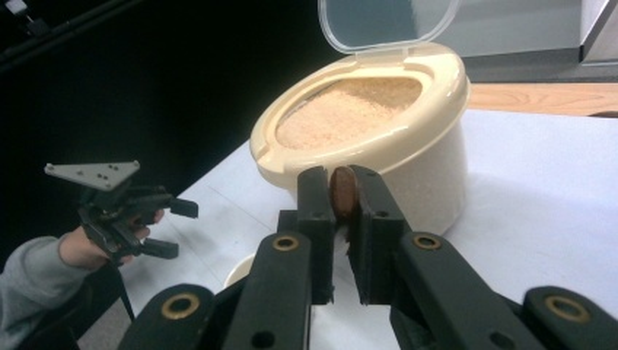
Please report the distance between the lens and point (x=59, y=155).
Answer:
Estimated at 0.997m.
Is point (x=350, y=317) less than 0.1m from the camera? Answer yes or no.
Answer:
no
